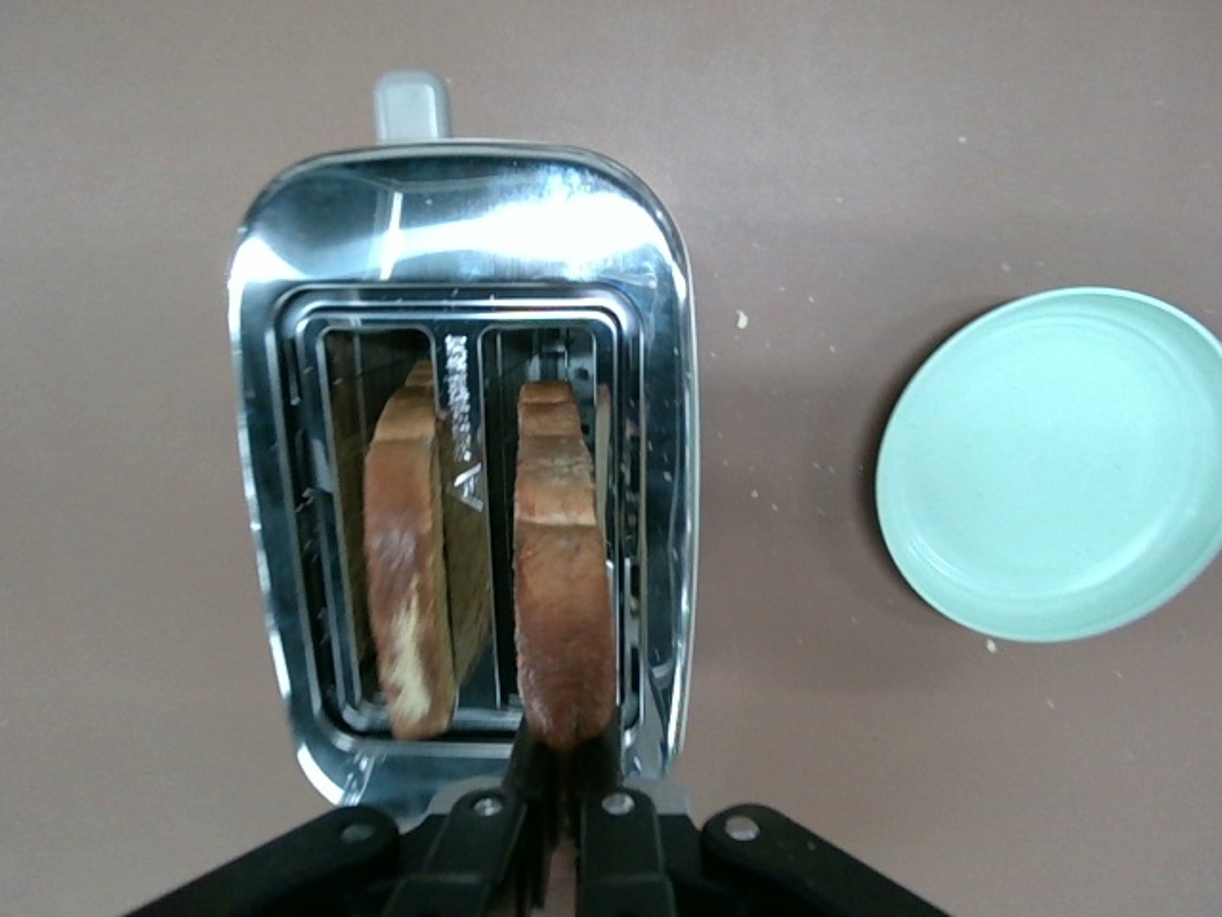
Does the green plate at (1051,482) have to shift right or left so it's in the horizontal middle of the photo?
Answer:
left
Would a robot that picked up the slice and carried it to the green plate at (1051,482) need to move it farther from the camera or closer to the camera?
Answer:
farther
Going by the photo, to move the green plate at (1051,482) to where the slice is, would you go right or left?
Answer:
left
